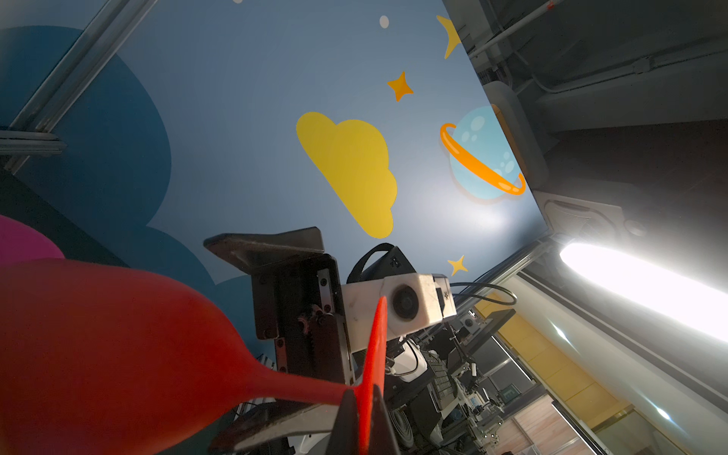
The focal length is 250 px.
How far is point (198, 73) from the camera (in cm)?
54.7
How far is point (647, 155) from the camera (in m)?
1.957
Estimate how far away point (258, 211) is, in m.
0.665
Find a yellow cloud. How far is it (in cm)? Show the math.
Position in the image: (347, 152)
Edges: (331, 186), (386, 145)
Span in the image = sqrt((386 - 331)^2 + (186 - 145)^2) = 69 px
Actual span ≈ 17.0 cm
Distance = focal length * actual span / span in the image = 250 * 17.0 / 69 = 61.6 cm
